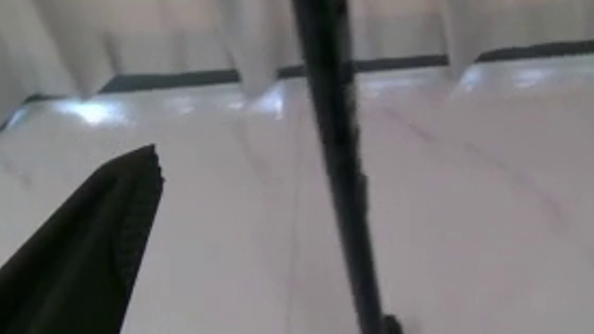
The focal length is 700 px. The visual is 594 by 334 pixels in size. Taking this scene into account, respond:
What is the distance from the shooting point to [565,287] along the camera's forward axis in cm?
98.5

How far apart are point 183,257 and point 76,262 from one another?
98.9 centimetres

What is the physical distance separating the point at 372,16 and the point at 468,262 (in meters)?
0.538

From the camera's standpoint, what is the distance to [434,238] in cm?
108.8

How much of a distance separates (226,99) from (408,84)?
359mm

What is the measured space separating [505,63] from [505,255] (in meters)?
0.467

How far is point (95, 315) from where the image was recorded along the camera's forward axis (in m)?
0.172

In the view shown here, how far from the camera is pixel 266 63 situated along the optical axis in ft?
4.475

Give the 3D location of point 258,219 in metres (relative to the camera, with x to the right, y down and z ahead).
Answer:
(-0.059, 0.089, 1.174)

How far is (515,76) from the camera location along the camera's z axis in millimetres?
1326

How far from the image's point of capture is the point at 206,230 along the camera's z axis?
117.2 centimetres

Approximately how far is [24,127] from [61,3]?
0.260 m

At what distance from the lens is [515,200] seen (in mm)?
1118

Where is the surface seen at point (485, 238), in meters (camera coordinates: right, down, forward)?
(0.301, 0.114, 1.072)

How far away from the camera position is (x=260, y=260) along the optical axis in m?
1.111

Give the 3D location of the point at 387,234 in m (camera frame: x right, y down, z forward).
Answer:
(0.148, 0.109, 1.101)

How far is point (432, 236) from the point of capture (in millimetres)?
1092

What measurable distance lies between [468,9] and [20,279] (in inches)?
48.35
